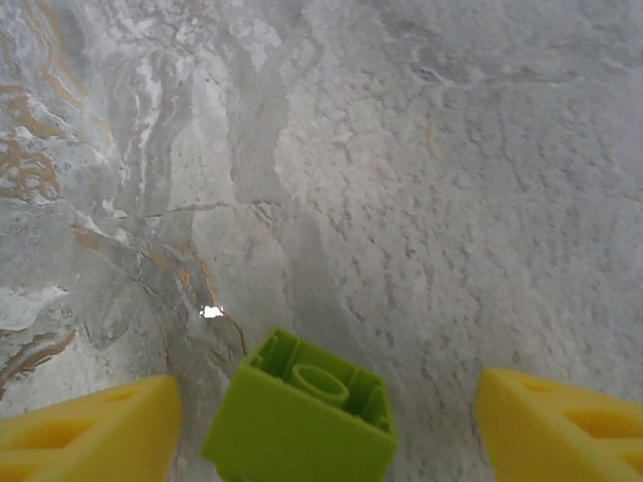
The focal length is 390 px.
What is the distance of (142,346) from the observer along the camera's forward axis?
10.4 cm

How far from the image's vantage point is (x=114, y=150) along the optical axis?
105mm

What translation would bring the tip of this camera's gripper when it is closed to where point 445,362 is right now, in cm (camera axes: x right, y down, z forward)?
(3.0, -0.5, 0.5)

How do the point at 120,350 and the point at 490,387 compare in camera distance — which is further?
the point at 120,350

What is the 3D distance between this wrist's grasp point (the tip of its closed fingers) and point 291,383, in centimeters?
1.8

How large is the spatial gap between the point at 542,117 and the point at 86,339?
13.2 centimetres

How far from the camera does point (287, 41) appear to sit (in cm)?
10.2

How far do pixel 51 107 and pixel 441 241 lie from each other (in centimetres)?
11.0

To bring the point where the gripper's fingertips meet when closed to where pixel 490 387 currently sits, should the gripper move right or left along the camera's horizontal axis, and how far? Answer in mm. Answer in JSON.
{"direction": "right", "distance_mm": 35}

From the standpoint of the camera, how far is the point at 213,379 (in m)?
0.102

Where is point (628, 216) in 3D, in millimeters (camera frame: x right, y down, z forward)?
(75, -6, 95)

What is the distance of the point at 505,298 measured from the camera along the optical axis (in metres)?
0.097

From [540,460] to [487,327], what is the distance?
1.41 inches

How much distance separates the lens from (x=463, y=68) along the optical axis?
0.323ft

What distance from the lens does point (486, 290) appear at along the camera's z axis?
0.098 metres

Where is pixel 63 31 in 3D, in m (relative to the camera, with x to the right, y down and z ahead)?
(-0.071, -0.057, 0.106)

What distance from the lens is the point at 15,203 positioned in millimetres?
107

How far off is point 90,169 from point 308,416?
0.086 m

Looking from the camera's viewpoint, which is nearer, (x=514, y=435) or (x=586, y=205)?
(x=514, y=435)

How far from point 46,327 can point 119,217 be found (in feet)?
0.120

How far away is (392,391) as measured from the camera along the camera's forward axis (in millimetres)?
99

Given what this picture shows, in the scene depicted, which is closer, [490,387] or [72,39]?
[490,387]

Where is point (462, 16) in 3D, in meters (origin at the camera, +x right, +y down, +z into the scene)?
(0.035, -0.057, 0.099)

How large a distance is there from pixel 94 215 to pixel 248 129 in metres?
0.048
